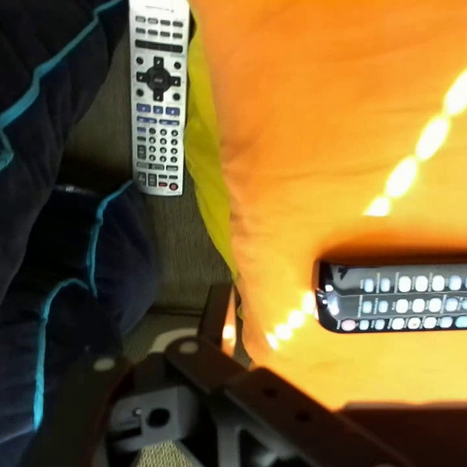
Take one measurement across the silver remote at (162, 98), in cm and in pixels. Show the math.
True size ~ 5.0 cm
Opposite edges: (130, 98), (187, 98)
Size in the image = 187 - 130 = 57 px
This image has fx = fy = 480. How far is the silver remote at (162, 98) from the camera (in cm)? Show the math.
Depth = focal length * true size / size in the image = 480 * 5.0 / 57 = 42.1 cm
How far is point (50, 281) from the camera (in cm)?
33.5
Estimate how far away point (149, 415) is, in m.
0.112
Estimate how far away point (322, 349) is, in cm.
32.0
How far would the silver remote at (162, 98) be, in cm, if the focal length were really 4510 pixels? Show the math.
Depth = focal length * true size / size in the image = 4510 * 5.0 / 57 = 395.6 cm
